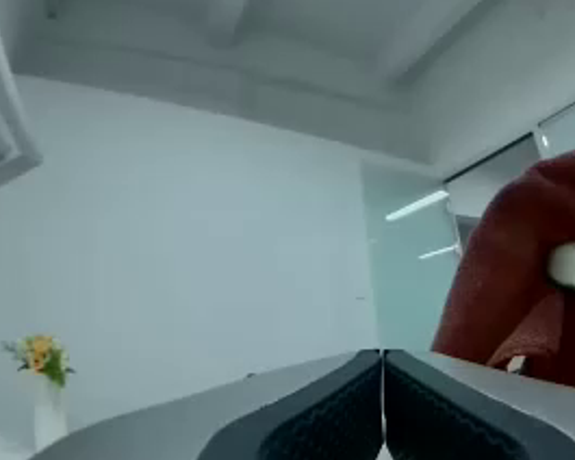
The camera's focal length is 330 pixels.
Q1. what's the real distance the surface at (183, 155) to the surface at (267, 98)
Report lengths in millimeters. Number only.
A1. 709

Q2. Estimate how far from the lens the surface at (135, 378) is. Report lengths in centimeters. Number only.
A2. 145.9

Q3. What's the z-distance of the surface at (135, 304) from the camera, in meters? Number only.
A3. 1.552

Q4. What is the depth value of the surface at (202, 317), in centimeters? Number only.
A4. 162.8

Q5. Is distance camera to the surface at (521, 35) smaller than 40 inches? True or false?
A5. false

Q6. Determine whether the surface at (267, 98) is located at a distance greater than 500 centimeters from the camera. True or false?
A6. false

